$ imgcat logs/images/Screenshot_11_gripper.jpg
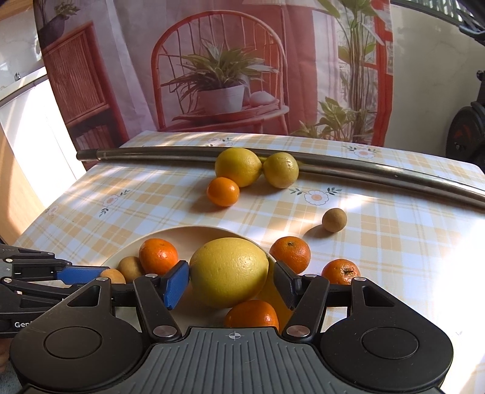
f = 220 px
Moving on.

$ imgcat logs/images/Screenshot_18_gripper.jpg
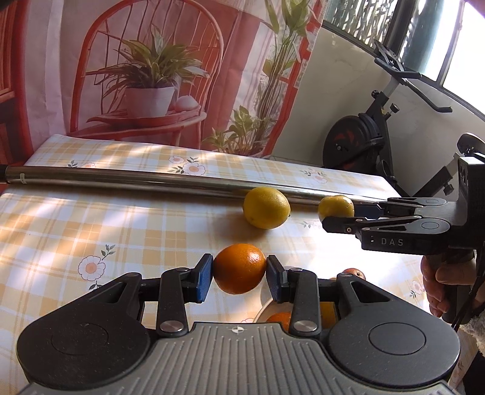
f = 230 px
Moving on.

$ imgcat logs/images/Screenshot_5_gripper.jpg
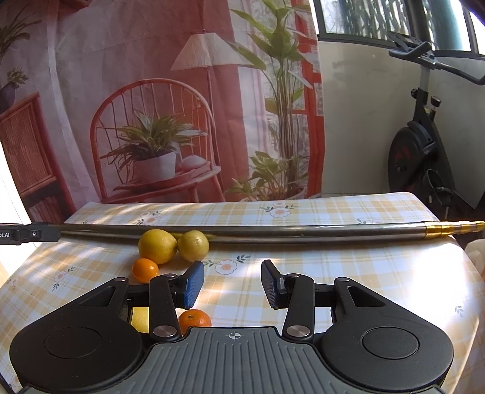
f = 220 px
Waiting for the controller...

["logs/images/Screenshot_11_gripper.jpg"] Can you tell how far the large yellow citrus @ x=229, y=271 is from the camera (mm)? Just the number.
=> 122
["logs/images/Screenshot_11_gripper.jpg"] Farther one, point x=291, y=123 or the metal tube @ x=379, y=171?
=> point x=291, y=123
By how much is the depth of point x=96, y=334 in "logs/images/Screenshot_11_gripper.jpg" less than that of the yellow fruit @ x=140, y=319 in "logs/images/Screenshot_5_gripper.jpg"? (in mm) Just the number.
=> 139
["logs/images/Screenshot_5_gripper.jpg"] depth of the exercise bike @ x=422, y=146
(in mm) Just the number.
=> 723
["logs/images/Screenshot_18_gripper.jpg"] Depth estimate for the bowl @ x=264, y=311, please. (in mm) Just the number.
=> 186
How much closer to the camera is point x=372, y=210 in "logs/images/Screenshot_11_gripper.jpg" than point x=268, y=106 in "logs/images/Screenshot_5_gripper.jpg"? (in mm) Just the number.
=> 519
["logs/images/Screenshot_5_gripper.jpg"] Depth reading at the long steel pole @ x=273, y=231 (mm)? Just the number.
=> 335
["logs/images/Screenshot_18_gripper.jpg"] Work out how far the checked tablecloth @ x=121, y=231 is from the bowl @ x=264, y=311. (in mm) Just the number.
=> 180
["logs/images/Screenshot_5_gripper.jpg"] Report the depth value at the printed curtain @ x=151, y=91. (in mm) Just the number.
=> 584
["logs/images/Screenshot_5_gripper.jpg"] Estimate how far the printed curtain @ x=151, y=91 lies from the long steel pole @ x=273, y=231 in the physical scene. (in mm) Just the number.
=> 555
